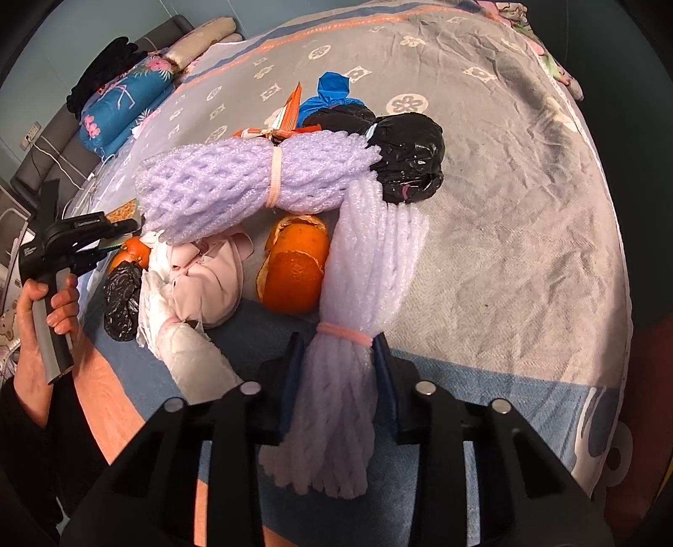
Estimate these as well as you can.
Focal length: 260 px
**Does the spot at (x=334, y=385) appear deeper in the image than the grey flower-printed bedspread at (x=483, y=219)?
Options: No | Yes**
No

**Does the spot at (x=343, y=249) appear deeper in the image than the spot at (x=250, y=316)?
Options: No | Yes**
No

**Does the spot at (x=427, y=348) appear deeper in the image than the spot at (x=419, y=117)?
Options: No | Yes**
No

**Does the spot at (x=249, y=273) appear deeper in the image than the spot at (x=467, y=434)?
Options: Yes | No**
Yes

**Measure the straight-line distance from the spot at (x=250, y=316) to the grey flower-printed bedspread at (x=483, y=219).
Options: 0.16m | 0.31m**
0.16m

